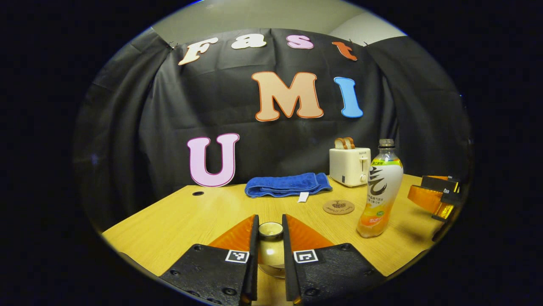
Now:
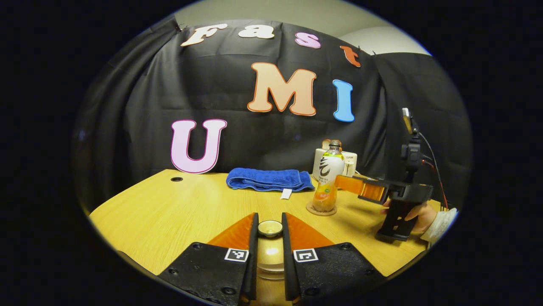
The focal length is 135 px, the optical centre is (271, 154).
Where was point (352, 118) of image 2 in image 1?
[360, 113]
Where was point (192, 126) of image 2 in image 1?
[207, 143]
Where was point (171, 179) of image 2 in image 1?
[193, 194]
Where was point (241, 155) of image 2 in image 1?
[258, 165]
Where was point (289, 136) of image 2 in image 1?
[301, 140]
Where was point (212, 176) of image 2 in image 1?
[232, 187]
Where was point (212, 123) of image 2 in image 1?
[225, 137]
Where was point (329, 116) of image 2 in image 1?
[337, 114]
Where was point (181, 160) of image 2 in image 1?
[201, 175]
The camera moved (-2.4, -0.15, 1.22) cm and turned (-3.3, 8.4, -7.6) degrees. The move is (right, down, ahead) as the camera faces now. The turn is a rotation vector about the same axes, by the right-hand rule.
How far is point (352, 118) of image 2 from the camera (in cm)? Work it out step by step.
Same point in image 1: (360, 113)
Lens distortion: too large to triangulate
Depth by eye ≈ 68.5 cm
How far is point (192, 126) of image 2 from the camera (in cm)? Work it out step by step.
Same point in image 1: (207, 143)
Lens distortion: too large to triangulate
Depth by eye ≈ 58.3 cm
